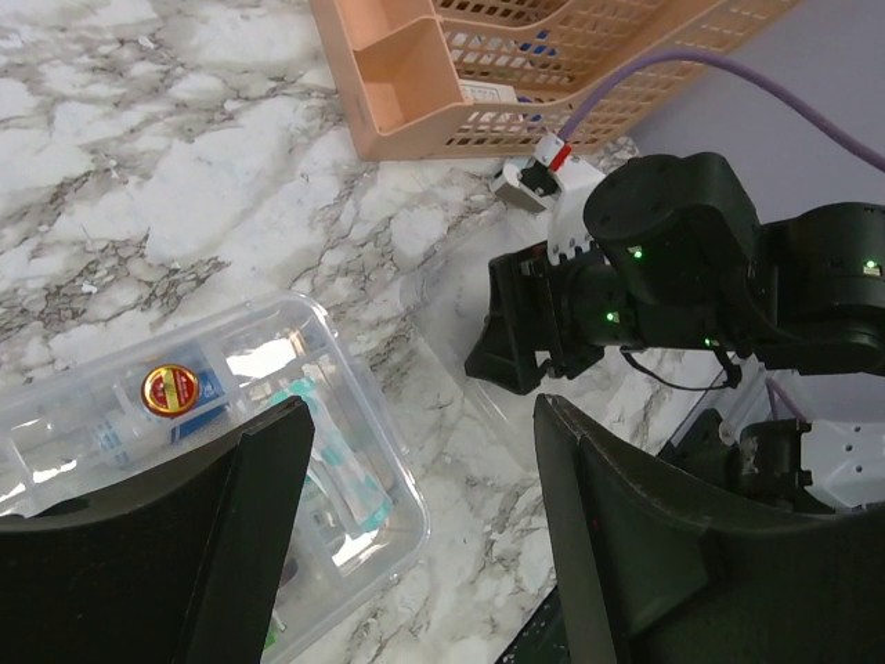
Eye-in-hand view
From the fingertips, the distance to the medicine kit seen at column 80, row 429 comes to 0.25 m.
